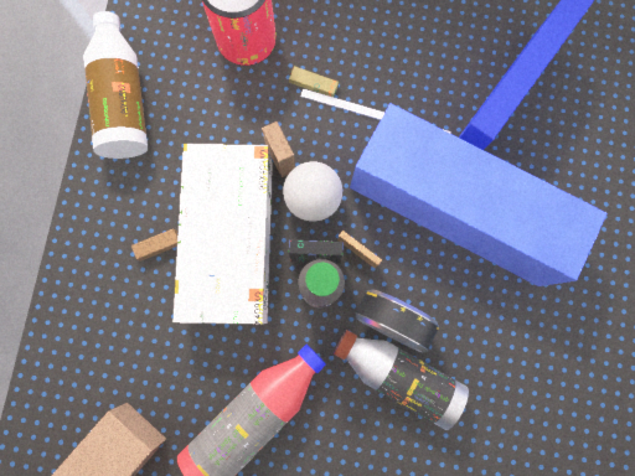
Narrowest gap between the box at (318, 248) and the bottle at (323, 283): 0.3 inches
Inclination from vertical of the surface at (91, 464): 90°
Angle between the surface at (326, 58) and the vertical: 90°
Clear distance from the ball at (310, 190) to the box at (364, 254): 0.9 inches
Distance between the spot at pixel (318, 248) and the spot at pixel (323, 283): 2.9 inches
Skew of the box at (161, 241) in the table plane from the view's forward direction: 63°
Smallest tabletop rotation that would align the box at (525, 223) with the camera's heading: 66°
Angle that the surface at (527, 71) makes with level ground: 0°
